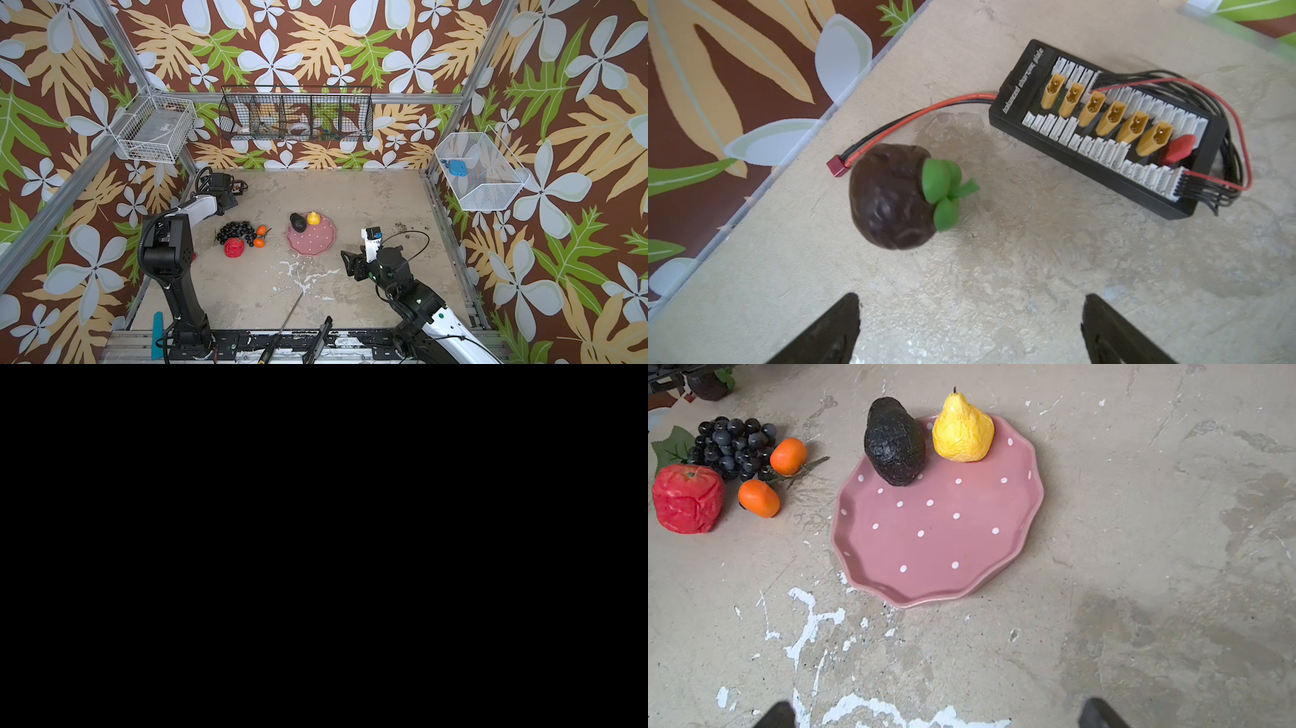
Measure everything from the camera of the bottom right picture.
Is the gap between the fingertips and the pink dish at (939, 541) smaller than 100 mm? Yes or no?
no
